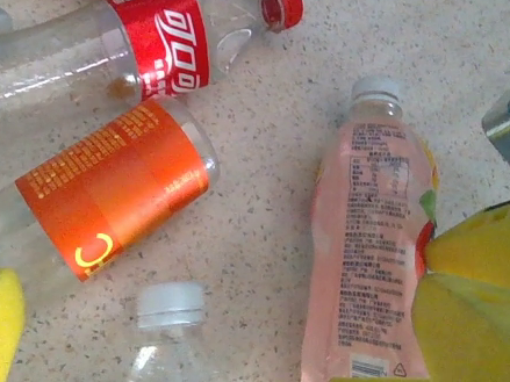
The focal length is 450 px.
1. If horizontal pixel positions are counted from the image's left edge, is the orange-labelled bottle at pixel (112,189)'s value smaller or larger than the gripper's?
Smaller.
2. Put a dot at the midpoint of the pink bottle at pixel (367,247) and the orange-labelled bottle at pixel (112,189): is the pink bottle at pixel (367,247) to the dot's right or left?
Right.
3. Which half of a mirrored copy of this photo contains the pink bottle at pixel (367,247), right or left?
Left.
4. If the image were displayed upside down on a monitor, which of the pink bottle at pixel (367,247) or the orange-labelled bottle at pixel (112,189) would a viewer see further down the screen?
The orange-labelled bottle.
